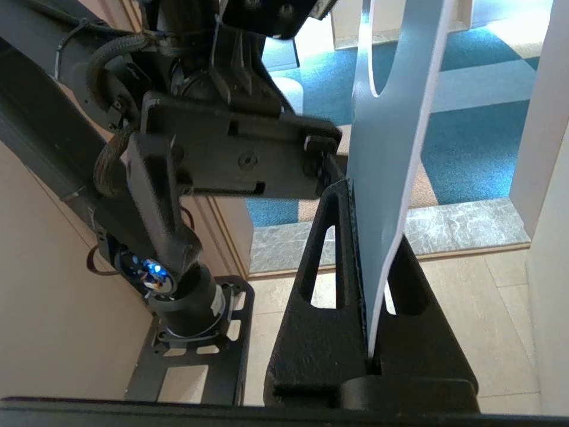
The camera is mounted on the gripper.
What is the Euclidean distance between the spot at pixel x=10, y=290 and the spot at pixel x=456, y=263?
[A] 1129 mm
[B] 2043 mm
[A]
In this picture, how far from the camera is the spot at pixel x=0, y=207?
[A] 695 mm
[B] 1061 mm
[A]
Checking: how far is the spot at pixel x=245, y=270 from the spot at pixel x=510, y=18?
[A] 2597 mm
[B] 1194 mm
[A]
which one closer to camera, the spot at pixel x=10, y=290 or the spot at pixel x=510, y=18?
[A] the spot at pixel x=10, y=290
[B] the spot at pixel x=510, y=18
[A]
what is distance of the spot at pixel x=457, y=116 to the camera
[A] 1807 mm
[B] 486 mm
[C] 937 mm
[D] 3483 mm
[A]
